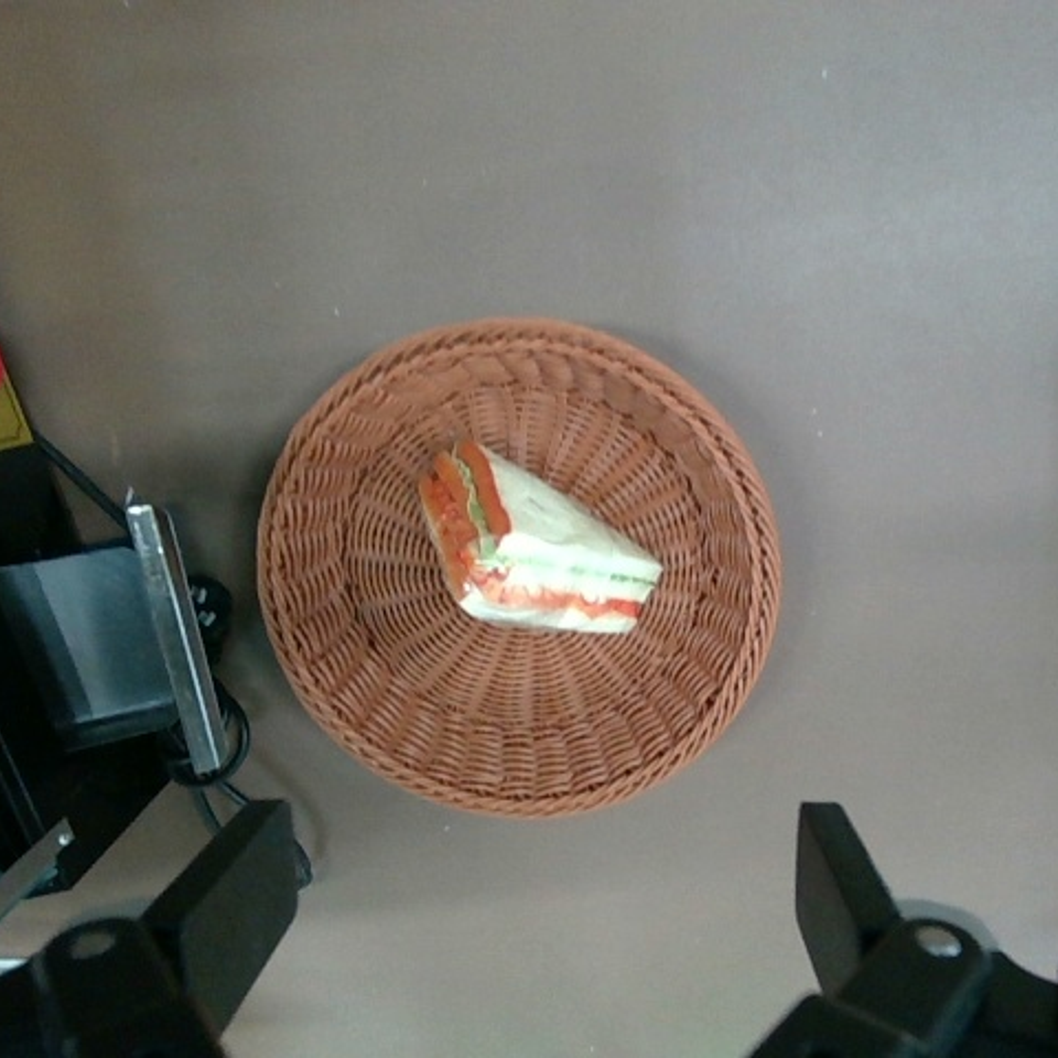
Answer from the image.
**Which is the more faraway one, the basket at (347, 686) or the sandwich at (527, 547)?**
The basket

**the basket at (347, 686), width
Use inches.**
About 11.4 in

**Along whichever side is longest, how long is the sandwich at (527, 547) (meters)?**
About 0.144 m

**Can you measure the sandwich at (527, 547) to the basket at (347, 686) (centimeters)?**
About 18.6 cm

